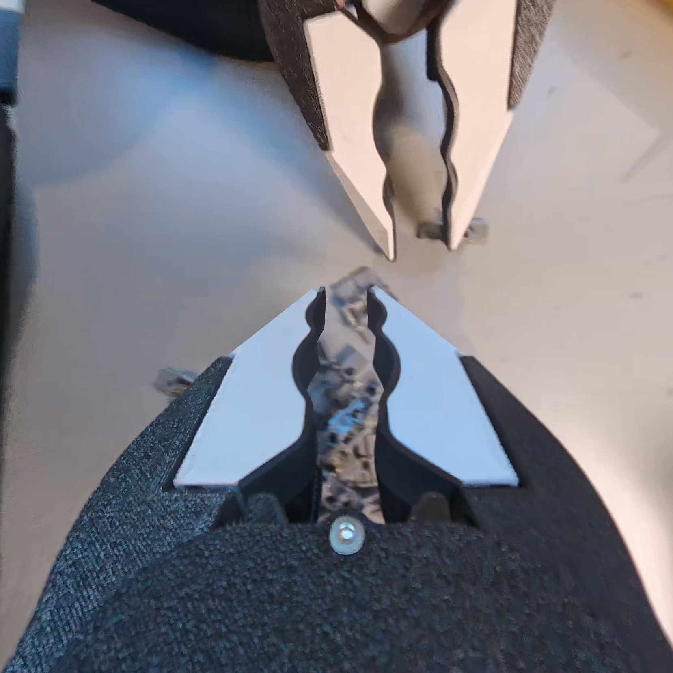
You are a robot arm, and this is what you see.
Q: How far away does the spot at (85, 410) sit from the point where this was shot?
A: The depth of the spot at (85, 410) is 18.4 centimetres.
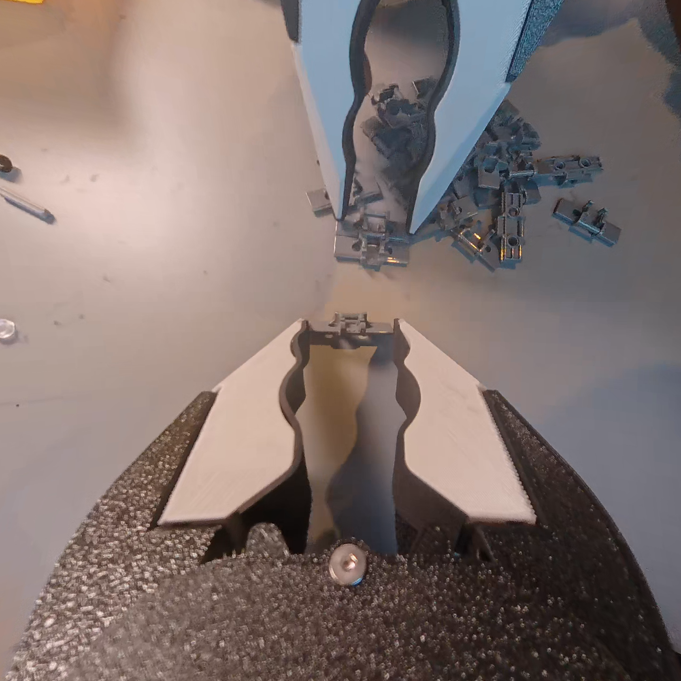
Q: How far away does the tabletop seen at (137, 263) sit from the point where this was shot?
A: The depth of the tabletop seen at (137, 263) is 16.1 centimetres.
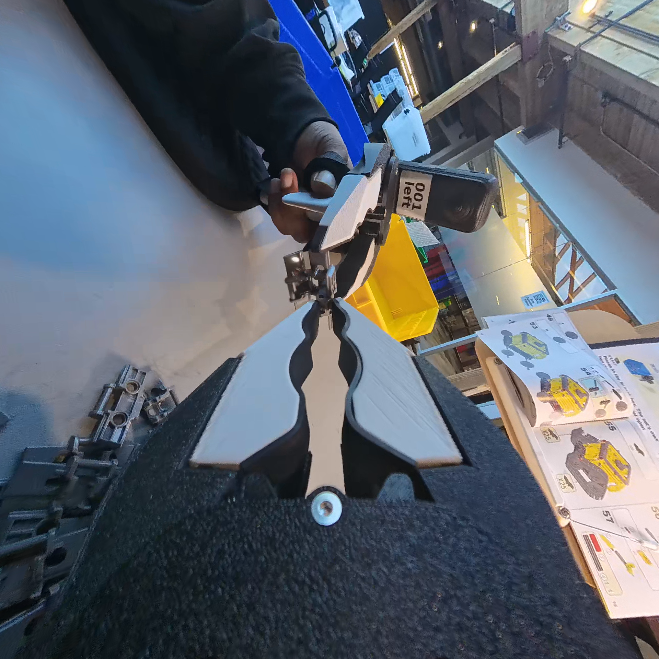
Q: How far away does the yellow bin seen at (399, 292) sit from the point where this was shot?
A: The depth of the yellow bin seen at (399, 292) is 63.3 centimetres.
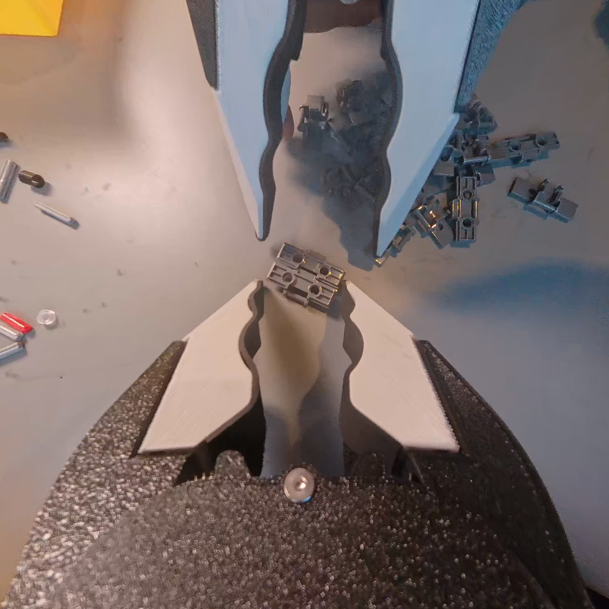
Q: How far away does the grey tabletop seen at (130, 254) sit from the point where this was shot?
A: The depth of the grey tabletop seen at (130, 254) is 15.9 centimetres.
